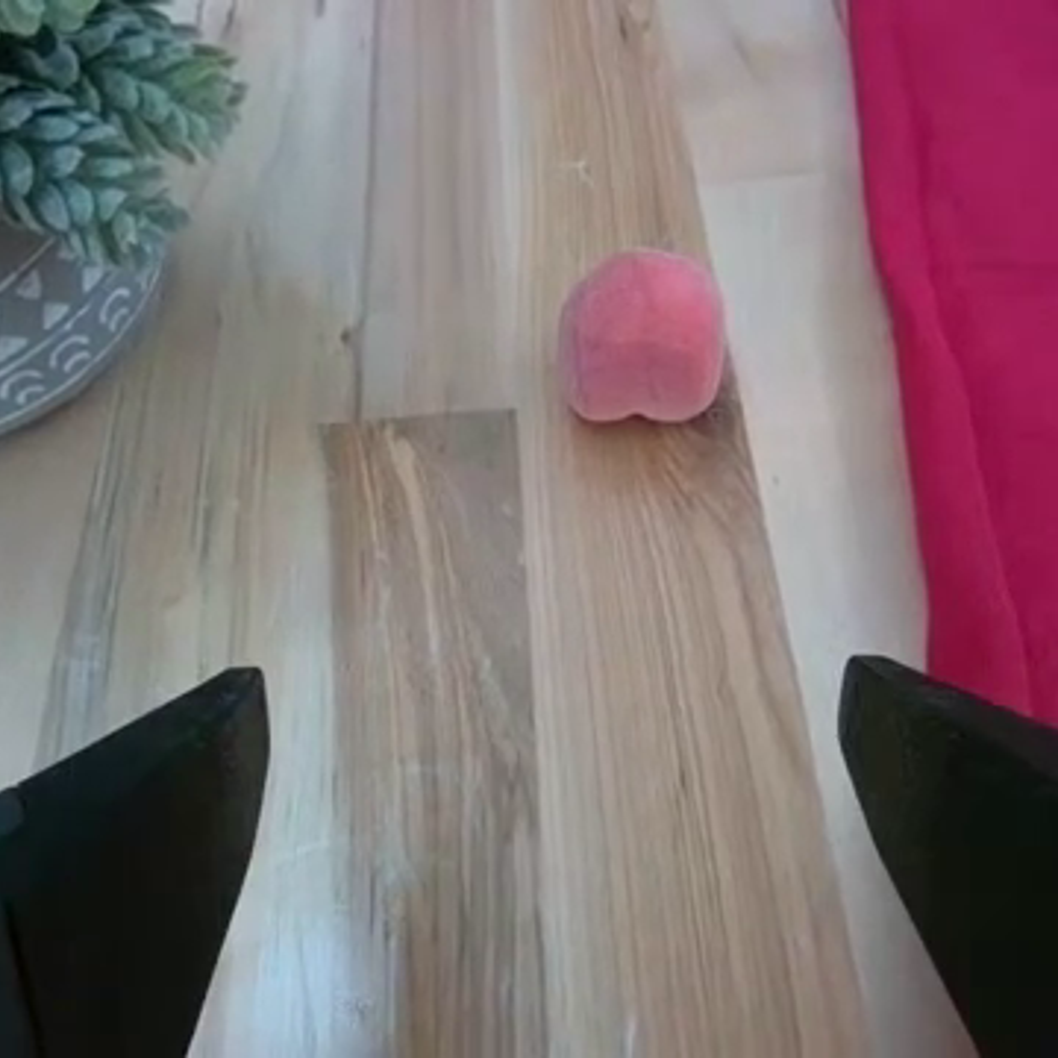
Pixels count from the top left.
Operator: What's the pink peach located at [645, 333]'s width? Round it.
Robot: ~3 cm
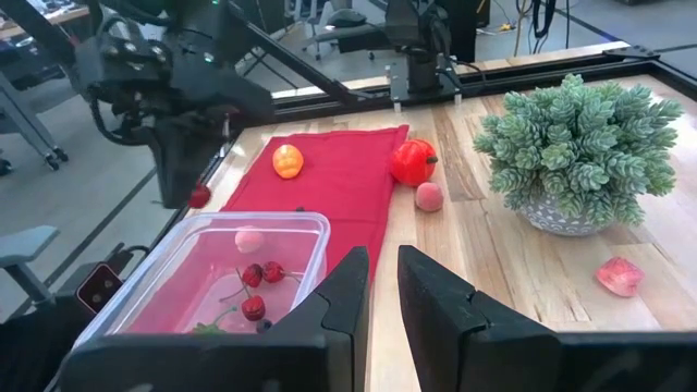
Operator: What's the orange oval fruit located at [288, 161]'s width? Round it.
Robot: ~4 cm
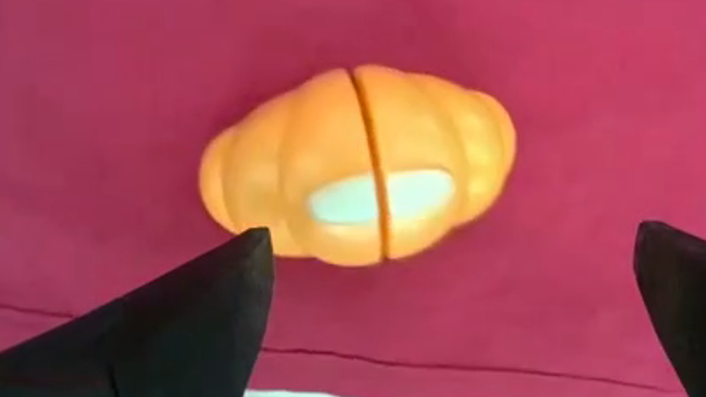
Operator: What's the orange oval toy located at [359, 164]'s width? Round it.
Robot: ~4 cm
